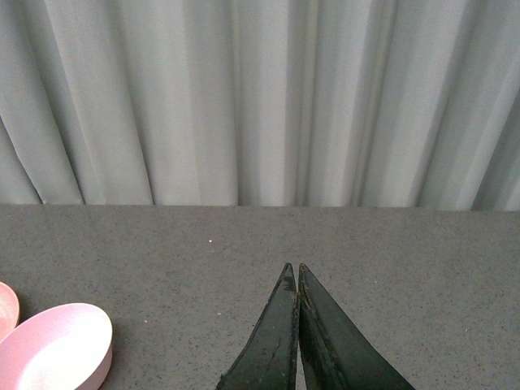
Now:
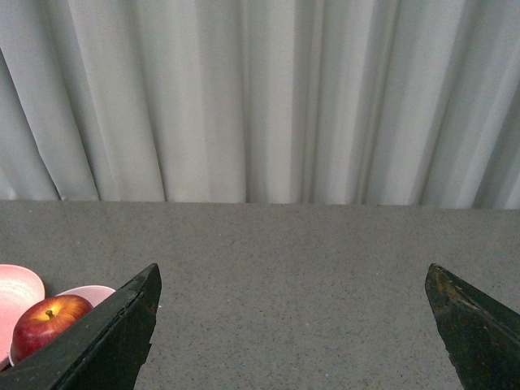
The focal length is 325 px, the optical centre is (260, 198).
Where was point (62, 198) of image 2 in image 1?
[43, 202]
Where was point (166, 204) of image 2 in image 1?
[154, 207]
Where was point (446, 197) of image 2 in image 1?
[445, 198]
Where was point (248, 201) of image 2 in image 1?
[240, 204]
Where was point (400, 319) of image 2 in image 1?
[401, 333]
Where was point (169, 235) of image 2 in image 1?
[156, 241]
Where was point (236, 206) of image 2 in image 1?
[227, 210]
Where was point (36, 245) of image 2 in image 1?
[13, 254]
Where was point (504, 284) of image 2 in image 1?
[507, 292]
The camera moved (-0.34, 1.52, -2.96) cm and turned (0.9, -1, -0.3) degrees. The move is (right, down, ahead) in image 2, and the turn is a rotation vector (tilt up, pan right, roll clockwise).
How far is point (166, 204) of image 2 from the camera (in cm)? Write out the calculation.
In image 1: (154, 207)
Lens distortion: small
Corrected for the turn = (154, 207) rotated by (-0.9, 1, 0.3) degrees = (160, 212)
Shift in y = 212 - 204 = 8 px, too small to triangulate
Estimated depth ~ 68.5 cm
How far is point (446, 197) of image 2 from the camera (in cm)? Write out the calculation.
In image 1: (445, 198)
Lens distortion: small
Corrected for the turn = (445, 198) rotated by (-0.9, 1, 0.3) degrees = (453, 204)
Shift in x = 453 - 446 = 7 px, too small to triangulate
Estimated depth ~ 70.2 cm
